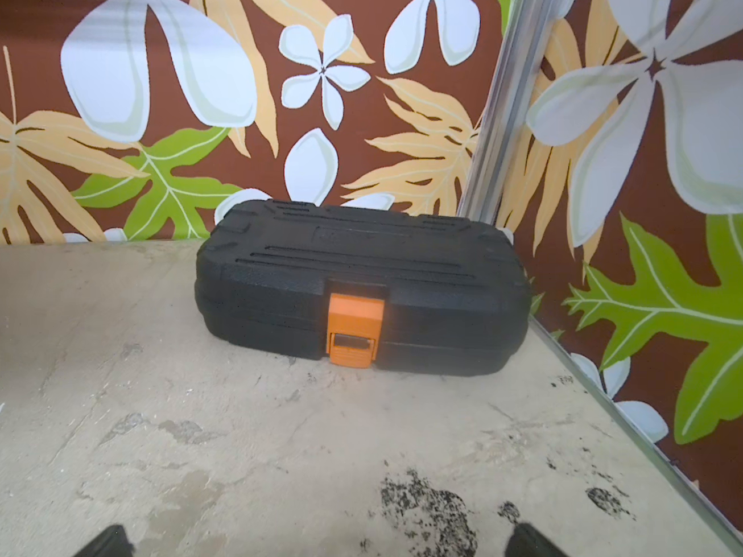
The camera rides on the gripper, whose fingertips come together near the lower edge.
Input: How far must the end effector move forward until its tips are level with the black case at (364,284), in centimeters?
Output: Estimated 18.0 centimeters.
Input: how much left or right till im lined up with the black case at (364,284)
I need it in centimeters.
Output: From here, 3.0 centimeters right.
